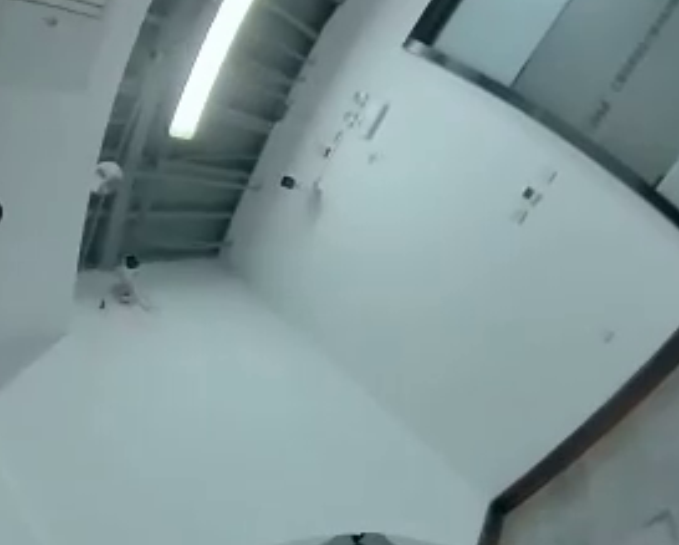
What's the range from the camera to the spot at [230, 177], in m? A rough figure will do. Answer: About 3.22 metres
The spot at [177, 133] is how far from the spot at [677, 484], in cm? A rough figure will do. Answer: About 317 centimetres
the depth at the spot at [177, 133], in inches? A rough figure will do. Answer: About 90 inches
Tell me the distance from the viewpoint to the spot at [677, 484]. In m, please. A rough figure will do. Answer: About 1.02 metres
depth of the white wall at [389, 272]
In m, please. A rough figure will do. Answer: About 2.71 metres
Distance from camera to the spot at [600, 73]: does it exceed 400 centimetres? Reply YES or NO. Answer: NO
